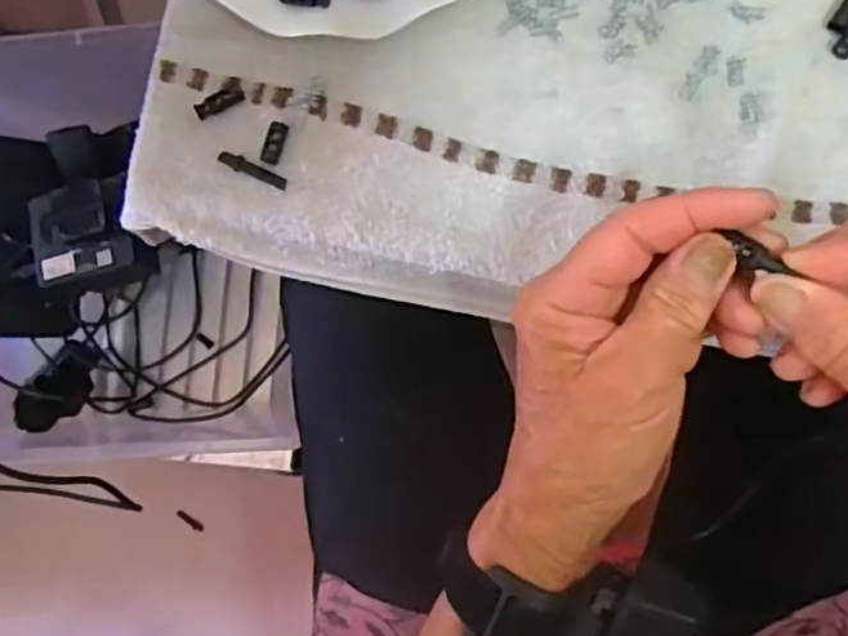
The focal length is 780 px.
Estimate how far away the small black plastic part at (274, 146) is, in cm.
37.5
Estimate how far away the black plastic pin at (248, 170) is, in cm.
37.4
